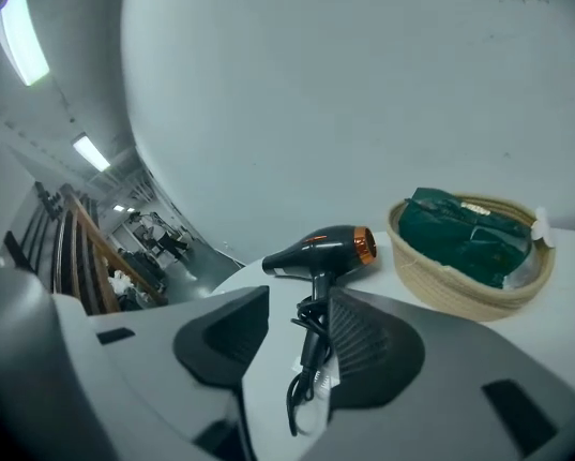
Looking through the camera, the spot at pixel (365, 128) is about 19.5 cm away.
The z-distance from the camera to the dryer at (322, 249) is 23.9 cm.
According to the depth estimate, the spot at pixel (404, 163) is 19.5 cm from the camera.
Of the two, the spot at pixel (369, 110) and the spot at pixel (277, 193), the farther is the spot at pixel (277, 193).
